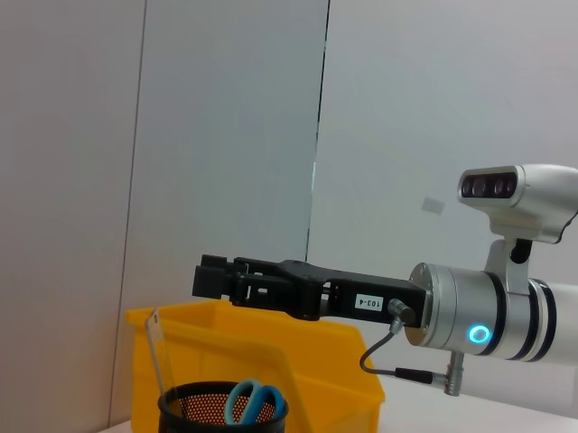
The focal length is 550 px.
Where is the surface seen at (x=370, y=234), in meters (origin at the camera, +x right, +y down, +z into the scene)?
(0.141, 0.024, 0.881)

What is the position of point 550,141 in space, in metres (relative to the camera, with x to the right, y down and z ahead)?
(0.370, -0.108, 0.769)

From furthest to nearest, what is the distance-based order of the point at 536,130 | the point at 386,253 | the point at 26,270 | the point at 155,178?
the point at 386,253
the point at 536,130
the point at 155,178
the point at 26,270

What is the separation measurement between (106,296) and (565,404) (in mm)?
614

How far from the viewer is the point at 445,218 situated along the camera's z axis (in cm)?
82.9

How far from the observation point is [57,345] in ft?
1.652

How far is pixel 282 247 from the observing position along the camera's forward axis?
33.74 inches

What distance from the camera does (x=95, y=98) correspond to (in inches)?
20.56

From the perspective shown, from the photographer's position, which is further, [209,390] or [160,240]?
[160,240]

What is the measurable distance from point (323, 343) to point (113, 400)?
22.3cm

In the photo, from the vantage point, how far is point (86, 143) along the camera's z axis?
516 mm

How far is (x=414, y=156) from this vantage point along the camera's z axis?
0.854 meters

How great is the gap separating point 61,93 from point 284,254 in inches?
18.06

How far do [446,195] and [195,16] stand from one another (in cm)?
44.2

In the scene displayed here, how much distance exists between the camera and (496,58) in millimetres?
805

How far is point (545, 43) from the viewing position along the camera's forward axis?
77.7cm

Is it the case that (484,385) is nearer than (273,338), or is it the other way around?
(273,338)

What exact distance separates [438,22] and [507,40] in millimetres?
106

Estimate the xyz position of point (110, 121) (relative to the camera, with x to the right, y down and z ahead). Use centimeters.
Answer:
(-16.8, -9.5, 54.0)

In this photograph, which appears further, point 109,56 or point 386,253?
point 386,253

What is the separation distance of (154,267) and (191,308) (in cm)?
6.1

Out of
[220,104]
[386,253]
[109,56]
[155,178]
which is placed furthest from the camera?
[386,253]

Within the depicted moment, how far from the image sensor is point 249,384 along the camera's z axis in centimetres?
38.9
